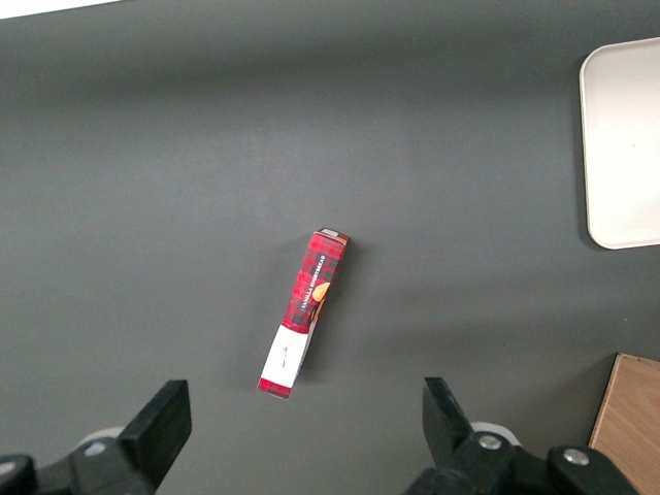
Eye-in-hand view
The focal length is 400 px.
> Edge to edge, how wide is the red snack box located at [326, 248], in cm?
Approximately 4.0 cm
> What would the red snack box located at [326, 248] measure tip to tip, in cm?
Approximately 22.2 cm
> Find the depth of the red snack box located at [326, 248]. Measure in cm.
Approximately 48.0 cm
